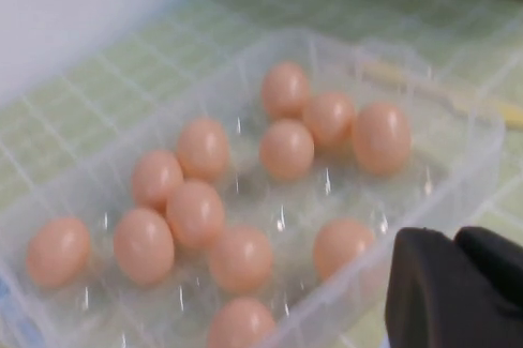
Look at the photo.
The real-world width of the egg at (57,253) is close to 54 millimeters.
